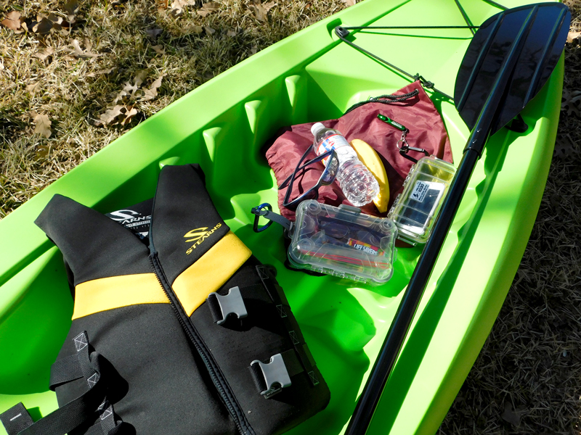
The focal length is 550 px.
Operator: Judging from the image, how far is the black sunglasses at pixel (322, 179) from the dead leaf at pixel (117, 115)? In millimetres, please.
Robot: Looks like 636 mm.
Operator: Which of the black sunglasses at pixel (322, 179) and the gray plastic clip at pixel (274, 375) is at the greater distance from the camera?
Robot: The black sunglasses is further away.
Operator: For the dead leaf at pixel (117, 115) and the yellow stripe on life jacket at pixel (117, 293), whose distance to the camera is larger?
Robot: The dead leaf.
Operator: Tell me how wide the water bottle at pixel (348, 166) is. In millimetres, please.
Robot: Somewhere near 56 mm.
Operator: Can you estimate how wide the yellow stripe on life jacket at pixel (117, 293) actually is? In millimetres, please.
Robot: About 47 mm, judging by the image.
Operator: Could you tell me the width of the dead leaf at pixel (117, 115)? In millimetres, please.
Robot: 50 mm or so.
